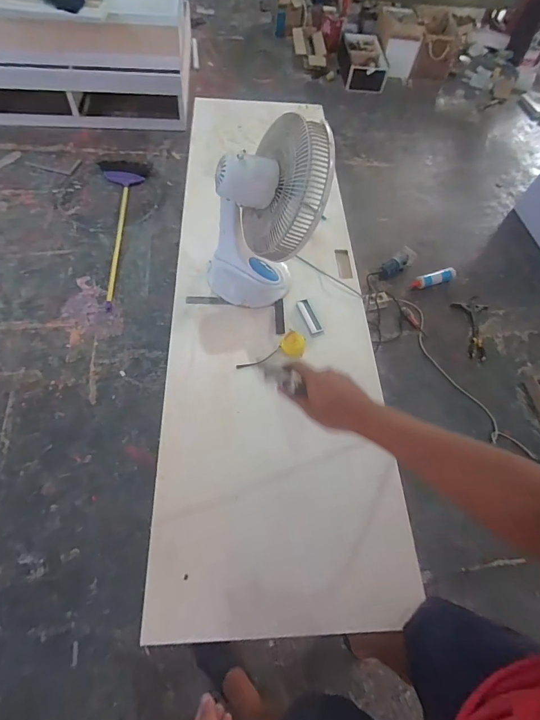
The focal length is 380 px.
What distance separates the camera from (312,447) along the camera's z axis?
40.18 inches

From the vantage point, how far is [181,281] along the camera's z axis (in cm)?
124.2

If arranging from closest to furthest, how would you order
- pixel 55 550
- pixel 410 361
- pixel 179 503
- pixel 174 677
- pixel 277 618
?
1. pixel 277 618
2. pixel 179 503
3. pixel 174 677
4. pixel 55 550
5. pixel 410 361

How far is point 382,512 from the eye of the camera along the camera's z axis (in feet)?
3.221

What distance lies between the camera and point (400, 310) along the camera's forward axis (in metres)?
2.037

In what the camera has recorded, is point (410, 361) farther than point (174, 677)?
Yes

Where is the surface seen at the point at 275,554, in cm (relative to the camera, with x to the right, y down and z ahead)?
(1.0, 42.8, 90.7)

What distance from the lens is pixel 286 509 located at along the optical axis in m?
0.954

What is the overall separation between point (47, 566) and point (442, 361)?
1.969 metres

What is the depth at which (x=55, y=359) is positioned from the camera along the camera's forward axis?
1.739 m

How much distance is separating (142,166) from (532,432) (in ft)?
9.036

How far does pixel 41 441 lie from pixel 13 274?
0.940 meters

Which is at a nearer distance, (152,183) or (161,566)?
(161,566)

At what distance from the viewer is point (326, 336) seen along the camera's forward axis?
1.218 m

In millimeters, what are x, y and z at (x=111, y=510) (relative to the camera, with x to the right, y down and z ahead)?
(-606, 558, 1499)

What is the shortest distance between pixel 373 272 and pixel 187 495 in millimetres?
1653

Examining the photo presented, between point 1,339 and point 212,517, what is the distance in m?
1.486

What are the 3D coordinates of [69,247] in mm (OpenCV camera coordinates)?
(-1111, -633, 2043)

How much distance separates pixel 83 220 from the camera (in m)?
2.170

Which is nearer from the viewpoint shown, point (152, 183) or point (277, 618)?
point (277, 618)

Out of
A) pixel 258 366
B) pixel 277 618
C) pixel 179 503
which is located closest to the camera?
pixel 277 618

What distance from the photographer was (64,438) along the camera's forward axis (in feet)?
5.248

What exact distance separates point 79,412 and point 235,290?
0.934m
